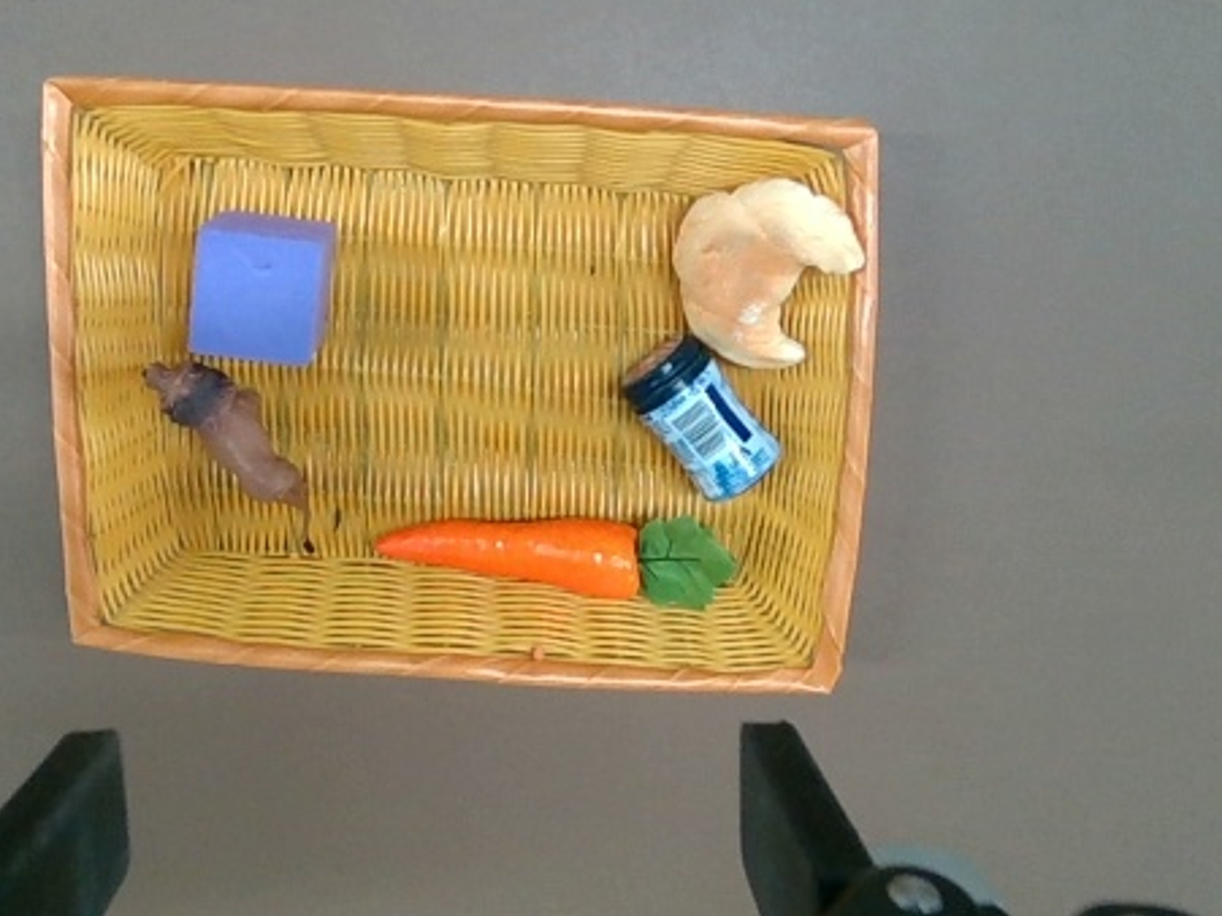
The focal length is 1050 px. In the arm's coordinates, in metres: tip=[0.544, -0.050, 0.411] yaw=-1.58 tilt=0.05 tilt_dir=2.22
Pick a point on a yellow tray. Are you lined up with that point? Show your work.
Yellow tray: at (461, 112)
Where the gripper would land: (510, 357)
Offset right in the picture ≈ -0.019 m
Offset up in the picture ≈ 0.124 m
Picture right, in the arm's axes = (cos(yaw), sin(yaw)) = (cos(-1.58), sin(-1.58)) = (-0.009, -1.000)
Picture up, in the arm's axes = (-sin(yaw), cos(yaw)) = (1.000, -0.009)
Move = offset right × picture right + offset up × picture up = -0.019 × (-0.009, -1.000) + 0.124 × (1.000, -0.009) = (0.124, 0.018) m
Goal = tip + move = (0.544, -0.050) + (0.124, 0.018) = (0.668, -0.032) m
Distance to move = √(0.124² + 0.018²) = 0.125 m
Lined up (within 0.02 m)? 0.125 ≥ 0.02, so no
